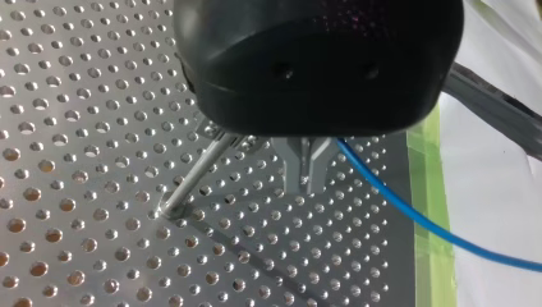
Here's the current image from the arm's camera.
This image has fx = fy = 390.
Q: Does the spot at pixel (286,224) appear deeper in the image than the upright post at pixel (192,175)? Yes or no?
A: yes
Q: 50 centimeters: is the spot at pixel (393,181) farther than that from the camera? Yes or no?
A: no
